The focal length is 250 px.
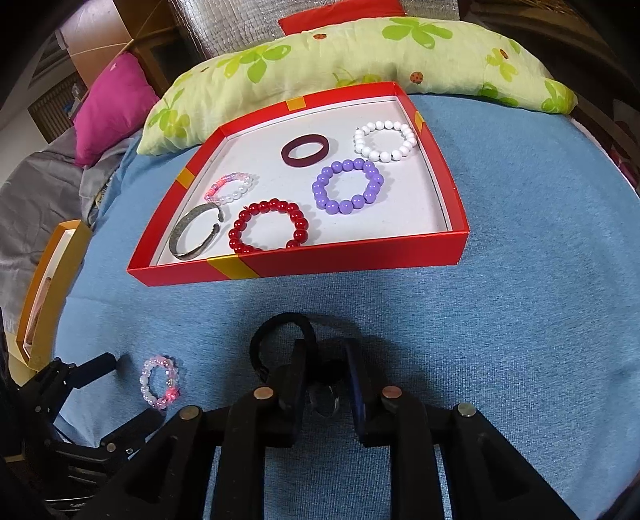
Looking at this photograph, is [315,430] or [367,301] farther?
[367,301]

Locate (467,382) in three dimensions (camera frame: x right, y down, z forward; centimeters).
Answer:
(7.1, 4.9, 9.9)

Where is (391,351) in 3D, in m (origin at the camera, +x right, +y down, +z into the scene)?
(0.034, 0.035, 0.118)

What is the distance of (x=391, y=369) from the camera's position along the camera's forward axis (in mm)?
114

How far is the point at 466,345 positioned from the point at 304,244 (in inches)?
4.58

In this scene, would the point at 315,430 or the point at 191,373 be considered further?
the point at 191,373

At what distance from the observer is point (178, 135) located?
32.7 centimetres

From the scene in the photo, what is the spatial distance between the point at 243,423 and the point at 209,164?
1.080 feet

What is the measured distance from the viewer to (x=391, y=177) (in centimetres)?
17.4

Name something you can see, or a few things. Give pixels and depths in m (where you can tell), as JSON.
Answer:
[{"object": "black hair tie", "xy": [280, 332]}, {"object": "red tray", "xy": [340, 260], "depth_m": 0.135}]

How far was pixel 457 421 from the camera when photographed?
0.203 feet

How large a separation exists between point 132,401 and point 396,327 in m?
0.22

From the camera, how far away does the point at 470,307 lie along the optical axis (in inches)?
4.60

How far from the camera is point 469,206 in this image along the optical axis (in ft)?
0.49

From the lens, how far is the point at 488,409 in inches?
3.51

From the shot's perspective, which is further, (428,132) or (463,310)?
(428,132)

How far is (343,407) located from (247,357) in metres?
0.06

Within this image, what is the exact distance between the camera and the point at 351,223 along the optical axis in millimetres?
161
